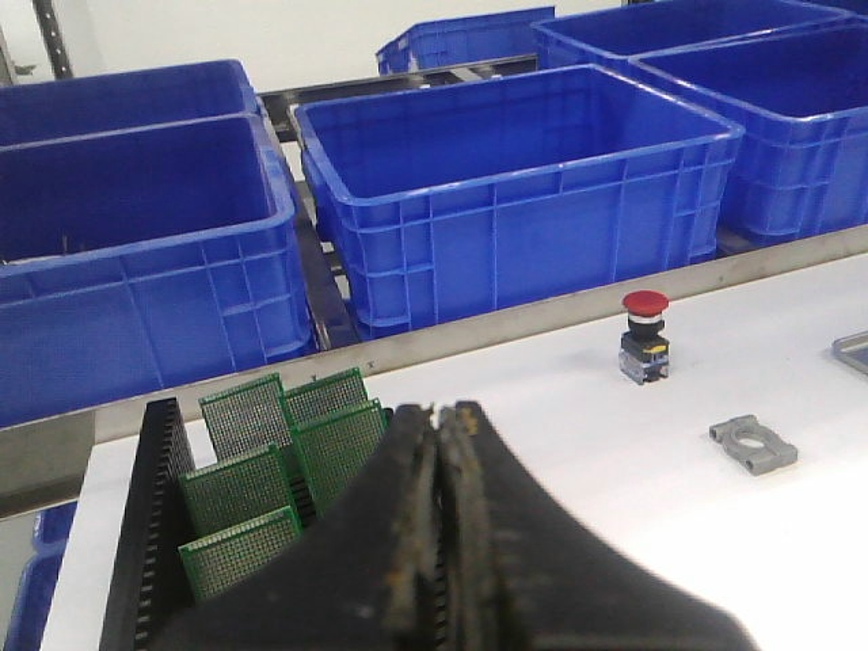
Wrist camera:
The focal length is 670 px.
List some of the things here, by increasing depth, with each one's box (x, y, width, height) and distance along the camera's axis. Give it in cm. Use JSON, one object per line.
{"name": "black rack", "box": [99, 399, 95, 252], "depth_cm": 31.2}
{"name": "gray metal bracket", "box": [709, 415, 88, 61], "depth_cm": 50.2}
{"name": "blue plastic bin", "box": [0, 115, 311, 311], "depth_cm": 51.7}
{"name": "blue plastic bin", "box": [297, 66, 445, 268], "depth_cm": 58.0}
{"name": "blue plastic bin", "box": [643, 26, 225, 218], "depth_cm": 69.2}
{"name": "blue plastic bin", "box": [0, 61, 258, 85], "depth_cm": 91.2}
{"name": "blue plastic bin", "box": [377, 7, 178, 68], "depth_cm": 175.3}

